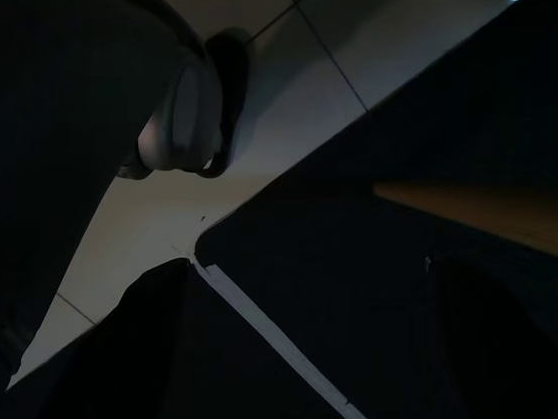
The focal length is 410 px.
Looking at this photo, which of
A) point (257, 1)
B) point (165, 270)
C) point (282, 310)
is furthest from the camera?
point (282, 310)

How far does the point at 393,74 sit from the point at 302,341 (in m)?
0.479

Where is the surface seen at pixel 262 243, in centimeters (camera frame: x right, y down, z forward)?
(-2.6, 5.4, 66.4)

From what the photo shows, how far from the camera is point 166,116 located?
8.83 inches

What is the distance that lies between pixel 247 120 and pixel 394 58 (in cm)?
22.7

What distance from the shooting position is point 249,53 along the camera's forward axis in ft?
1.821

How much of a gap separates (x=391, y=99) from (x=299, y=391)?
1.848 feet

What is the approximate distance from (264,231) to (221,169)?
123mm

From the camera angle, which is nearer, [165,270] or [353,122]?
[165,270]

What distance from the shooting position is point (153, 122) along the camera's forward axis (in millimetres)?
222

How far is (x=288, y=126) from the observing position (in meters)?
0.597

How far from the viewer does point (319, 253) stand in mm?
676

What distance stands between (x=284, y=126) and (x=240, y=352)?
1.376ft

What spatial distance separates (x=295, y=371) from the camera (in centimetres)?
77.1

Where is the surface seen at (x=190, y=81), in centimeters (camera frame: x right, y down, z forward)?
(-5.2, -7.5, 23.5)

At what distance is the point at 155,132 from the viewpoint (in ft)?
0.744

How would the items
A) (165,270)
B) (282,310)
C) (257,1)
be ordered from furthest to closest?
(282,310) > (257,1) > (165,270)

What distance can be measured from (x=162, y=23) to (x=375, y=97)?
432mm

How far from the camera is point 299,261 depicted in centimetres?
67.9

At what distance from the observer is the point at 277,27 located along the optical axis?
0.544 m

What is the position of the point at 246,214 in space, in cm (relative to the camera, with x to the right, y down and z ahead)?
(-5.1, 0.6, 64.4)

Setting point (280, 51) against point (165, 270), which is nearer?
point (165, 270)
